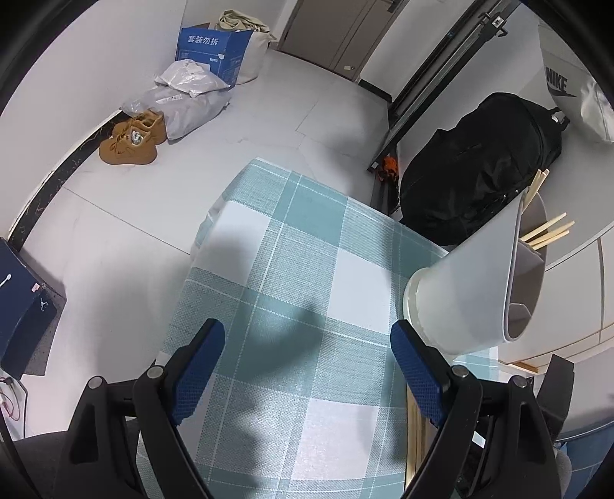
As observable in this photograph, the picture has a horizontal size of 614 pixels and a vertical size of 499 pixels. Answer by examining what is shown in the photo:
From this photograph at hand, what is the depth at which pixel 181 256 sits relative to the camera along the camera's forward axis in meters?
0.580

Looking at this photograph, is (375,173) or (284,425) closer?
(284,425)

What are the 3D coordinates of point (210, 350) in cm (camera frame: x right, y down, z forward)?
(-4.2, 3.9, 9.2)

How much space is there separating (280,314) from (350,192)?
84.9cm

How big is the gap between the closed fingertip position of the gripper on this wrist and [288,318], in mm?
59

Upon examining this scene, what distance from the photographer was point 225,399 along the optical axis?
140mm

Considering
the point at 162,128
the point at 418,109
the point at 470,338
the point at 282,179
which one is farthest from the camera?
the point at 418,109

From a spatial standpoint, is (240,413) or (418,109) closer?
(240,413)

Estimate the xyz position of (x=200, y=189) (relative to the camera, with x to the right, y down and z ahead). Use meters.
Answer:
(-0.342, -0.235, 0.685)

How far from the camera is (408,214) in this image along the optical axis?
1.754ft

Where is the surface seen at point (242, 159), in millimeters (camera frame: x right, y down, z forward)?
(-237, -379, 802)

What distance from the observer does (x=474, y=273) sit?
153 mm

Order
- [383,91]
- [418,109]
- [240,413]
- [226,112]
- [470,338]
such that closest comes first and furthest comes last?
[240,413]
[470,338]
[418,109]
[226,112]
[383,91]

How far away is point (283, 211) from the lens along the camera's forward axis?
0.230 m

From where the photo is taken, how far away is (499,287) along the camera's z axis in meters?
0.128

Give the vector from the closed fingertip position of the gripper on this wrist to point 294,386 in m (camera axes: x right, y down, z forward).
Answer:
(-0.009, 0.061, 0.033)

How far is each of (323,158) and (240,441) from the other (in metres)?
1.038

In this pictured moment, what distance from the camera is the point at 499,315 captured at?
0.129m

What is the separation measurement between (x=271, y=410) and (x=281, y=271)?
0.114m

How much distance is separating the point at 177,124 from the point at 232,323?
83.2 centimetres

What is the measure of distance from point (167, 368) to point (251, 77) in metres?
1.555

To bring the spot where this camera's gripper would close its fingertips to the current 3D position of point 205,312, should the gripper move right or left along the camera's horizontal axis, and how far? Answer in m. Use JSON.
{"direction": "left", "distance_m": 0.075}

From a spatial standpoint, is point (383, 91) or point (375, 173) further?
point (383, 91)

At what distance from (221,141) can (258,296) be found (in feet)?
2.796

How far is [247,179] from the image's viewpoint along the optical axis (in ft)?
0.757

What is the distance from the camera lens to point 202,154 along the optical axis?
2.440 feet

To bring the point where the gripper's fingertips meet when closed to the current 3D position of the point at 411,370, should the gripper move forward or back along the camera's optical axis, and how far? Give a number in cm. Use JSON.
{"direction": "back", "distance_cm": 4.7}
